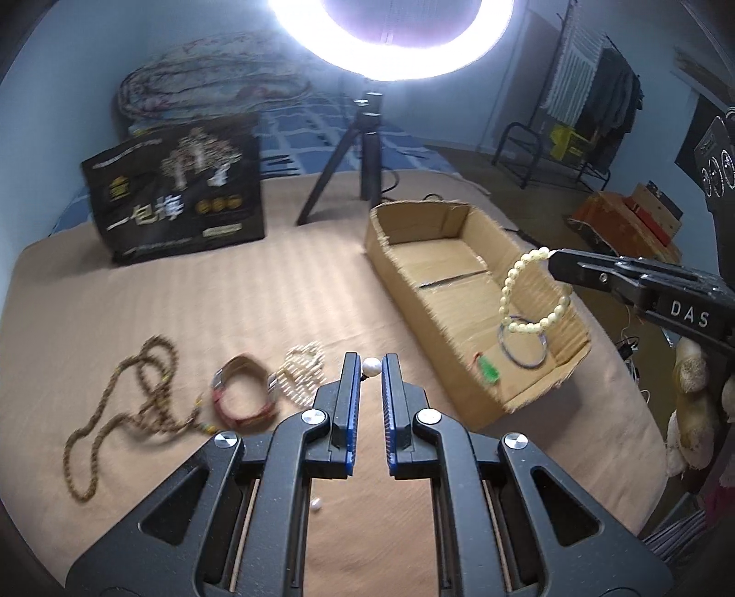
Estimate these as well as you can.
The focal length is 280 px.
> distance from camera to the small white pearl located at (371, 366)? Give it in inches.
4.7 inches or so.
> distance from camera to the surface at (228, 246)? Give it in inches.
13.0 inches or so.
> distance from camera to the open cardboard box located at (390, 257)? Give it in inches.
10.6 inches or so.
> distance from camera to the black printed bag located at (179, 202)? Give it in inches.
10.8 inches or so.
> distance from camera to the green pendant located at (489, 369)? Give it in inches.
10.1 inches or so.
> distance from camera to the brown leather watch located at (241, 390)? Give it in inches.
8.5 inches or so.
